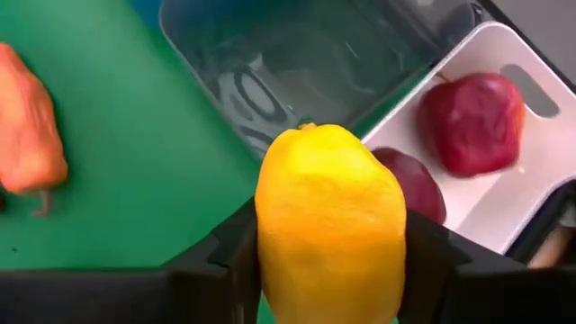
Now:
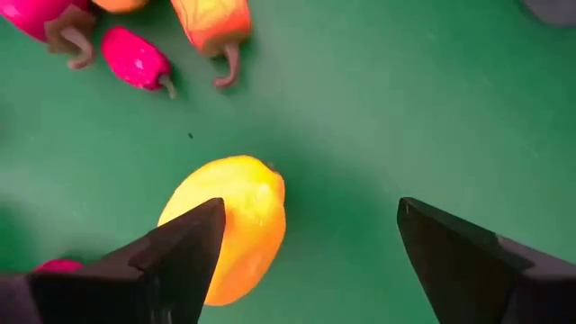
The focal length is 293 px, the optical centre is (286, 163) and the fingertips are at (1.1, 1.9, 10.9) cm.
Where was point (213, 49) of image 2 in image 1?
[29, 193]
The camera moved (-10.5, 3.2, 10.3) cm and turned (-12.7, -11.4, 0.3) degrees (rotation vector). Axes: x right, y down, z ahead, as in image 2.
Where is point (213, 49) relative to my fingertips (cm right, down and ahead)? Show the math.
Same point in image 1: (29, 193)
Lens distortion: small
Without the rotation = (29, 193) rotated by (12.7, 11.4, -0.3) degrees = (118, 129)
Shift in x = 118 - 213 = -95 px
Pixels from centre = 118 - 286 = -168 px
Depth = (focal length * move right - pixels from centre * move ahead) / shift = (293 * (-10.5) - (-168) * 10.3) / (-95) = (-3076.5 - (-1730.4)) / (-95) = -1346.1 / (-95) = 14.2 cm
Right of the camera = (x - centre x) * depth / focal length = (213 - 286) * 14.2 / 293 = -3.5 cm
Down from the camera = (y - centre y) * depth / focal length = (49 - 163) * 14.2 / 293 = -5.5 cm
Offset = (right, down, depth) - fingertips = (-3.5, -5.5, 14.2) - (1.1, 1.9, 10.9) = (-4.6, -7.4, 3.3) cm
Would the fingertips close on that exact spot? no
